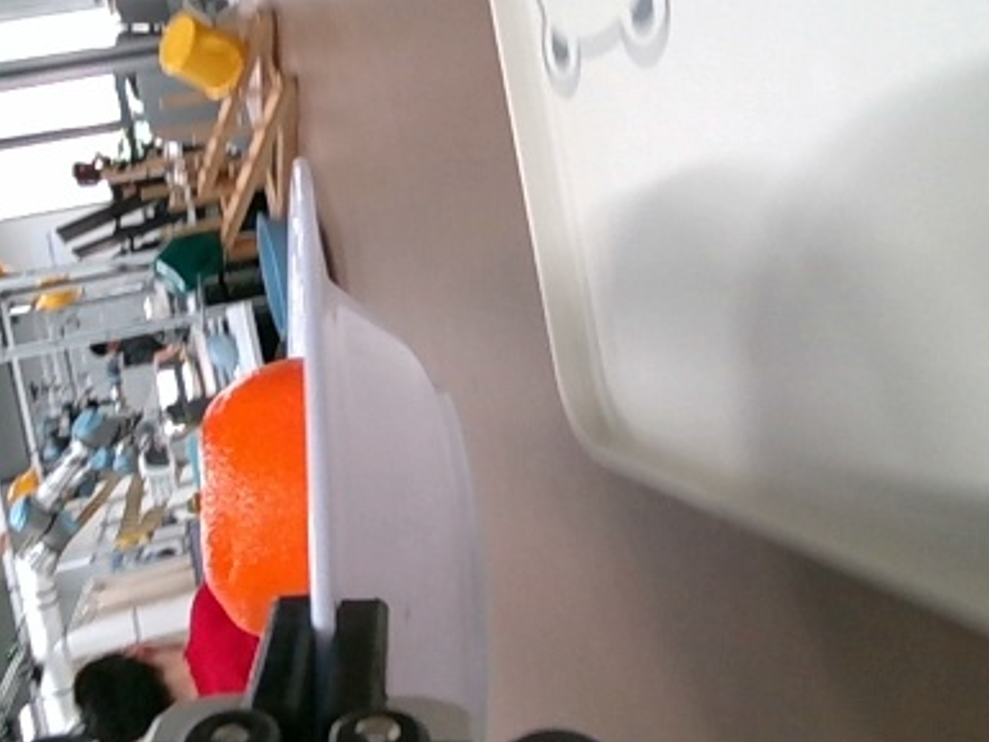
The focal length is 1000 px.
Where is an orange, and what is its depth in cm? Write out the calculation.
Location: (255, 507)
Opposite edges: (254, 373), (254, 632)
Span in pixels = 632 - 373 = 259 px
Real span ≈ 5.9 cm
Depth = focal length · real span / span in pixels = 1000 · 5.9 / 259 = 22.8 cm
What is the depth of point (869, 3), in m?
0.24
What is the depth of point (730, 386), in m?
0.33
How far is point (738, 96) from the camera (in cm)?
29.5
